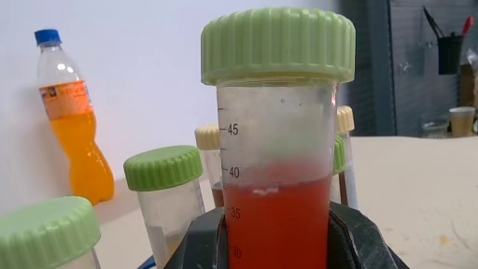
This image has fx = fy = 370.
> Counting pixel rows from the top of the image, which of the light green cap at column 276, row 46 or the red tube has the lower row index?
The light green cap.
> With a dark bar growing down from the image's top, would the red tube stay uncovered longer than the light green cap at column 276, row 46?
Yes.
